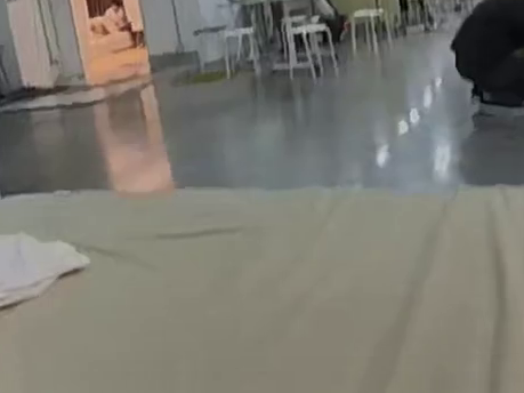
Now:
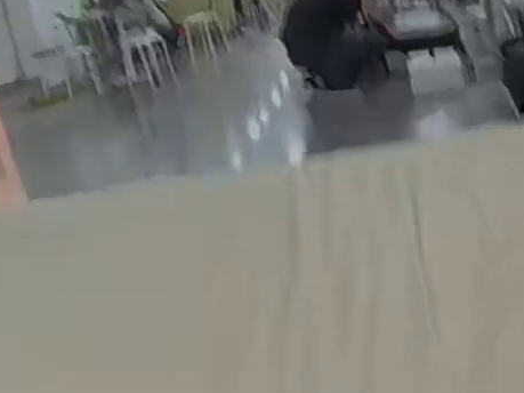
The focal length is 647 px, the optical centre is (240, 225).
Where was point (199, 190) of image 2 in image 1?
[388, 205]
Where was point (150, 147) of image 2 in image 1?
[307, 141]
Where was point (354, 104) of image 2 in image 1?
[520, 122]
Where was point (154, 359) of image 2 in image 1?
out of view
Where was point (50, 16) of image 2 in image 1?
out of view
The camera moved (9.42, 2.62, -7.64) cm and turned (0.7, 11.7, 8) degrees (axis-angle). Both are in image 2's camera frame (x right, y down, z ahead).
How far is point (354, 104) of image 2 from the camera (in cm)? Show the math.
In image 1: (520, 122)
Lens distortion: too large to triangulate
Depth: about 359.7 cm
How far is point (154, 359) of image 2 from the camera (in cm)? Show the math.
In image 1: out of view, so can't triangulate
Depth: about 66.5 cm
